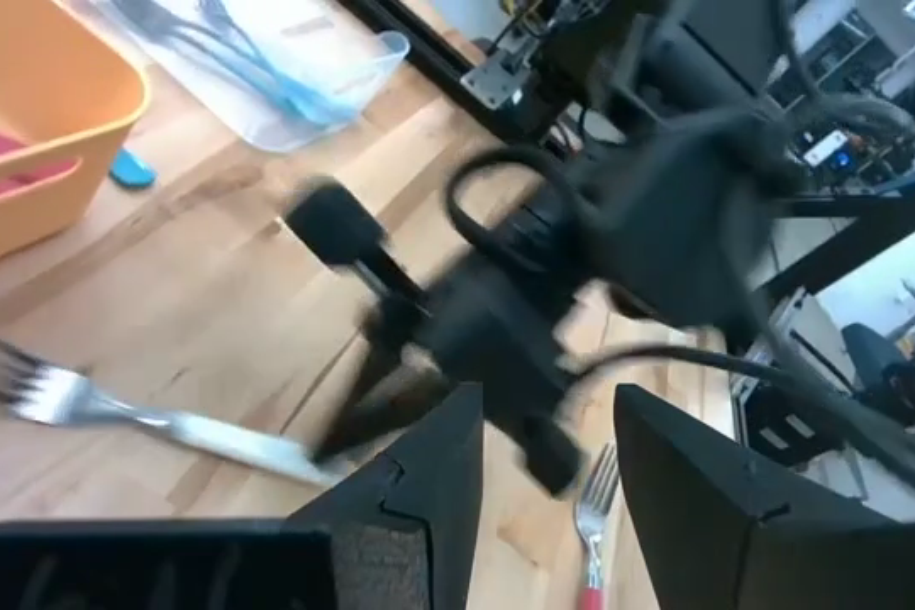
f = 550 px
Query: If the gripper moved a little to the left in this view, would it get closer to the fork at pixel (600, 490)?
Result: No
Query: Tapping the orange bin at pixel (49, 90) on its right edge sends it which way, toward the centre or away from the centre of the image?
Result: Away from the centre
